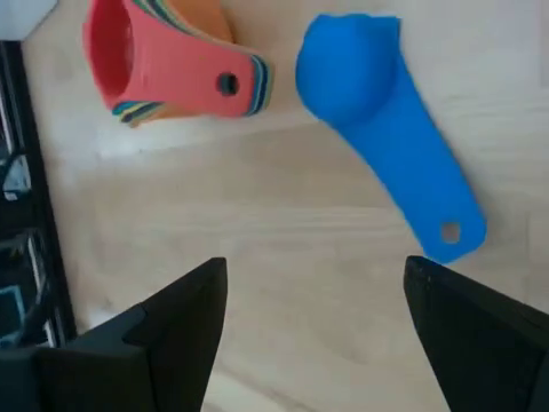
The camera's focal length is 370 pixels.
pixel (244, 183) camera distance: 26 centimeters
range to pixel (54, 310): 57 centimeters
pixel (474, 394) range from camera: 7 centimeters
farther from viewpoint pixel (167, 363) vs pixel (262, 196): pixel (262, 196)
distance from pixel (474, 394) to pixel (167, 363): 6 centimeters
